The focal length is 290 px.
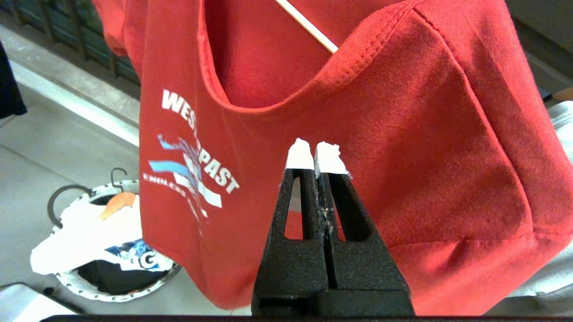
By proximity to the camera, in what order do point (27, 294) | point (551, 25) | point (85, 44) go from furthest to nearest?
point (85, 44) > point (27, 294) > point (551, 25)

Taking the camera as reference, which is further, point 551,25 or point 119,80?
point 119,80

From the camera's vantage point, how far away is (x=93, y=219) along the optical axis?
84.9 centimetres

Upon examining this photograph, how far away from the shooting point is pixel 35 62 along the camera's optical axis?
112.8 cm

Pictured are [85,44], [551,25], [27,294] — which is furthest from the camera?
[85,44]

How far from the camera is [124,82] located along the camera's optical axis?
3.817 ft

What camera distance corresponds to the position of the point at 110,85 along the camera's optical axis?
1167 millimetres

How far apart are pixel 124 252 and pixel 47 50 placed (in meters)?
0.934

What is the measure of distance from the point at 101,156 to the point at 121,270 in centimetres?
71.0

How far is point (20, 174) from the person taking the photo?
1.154 m

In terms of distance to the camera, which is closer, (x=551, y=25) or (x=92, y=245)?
(x=551, y=25)

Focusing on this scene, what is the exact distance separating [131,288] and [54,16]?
1048 mm

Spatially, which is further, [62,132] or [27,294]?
[62,132]

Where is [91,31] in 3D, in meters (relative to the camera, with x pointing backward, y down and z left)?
(-1.066, -0.494, 0.739)

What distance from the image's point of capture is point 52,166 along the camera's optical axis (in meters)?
1.215

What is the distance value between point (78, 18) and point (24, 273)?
91.1 centimetres

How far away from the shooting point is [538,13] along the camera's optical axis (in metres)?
0.545

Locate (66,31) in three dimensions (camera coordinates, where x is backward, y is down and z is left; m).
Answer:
(-1.110, -0.515, 0.869)

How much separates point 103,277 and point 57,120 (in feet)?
3.032

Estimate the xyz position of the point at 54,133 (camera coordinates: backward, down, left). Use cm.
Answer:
(-129.2, -13.2, 106.4)

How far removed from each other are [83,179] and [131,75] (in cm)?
49.8

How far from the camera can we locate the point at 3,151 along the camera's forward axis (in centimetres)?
117.5

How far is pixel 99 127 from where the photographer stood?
132.9 centimetres
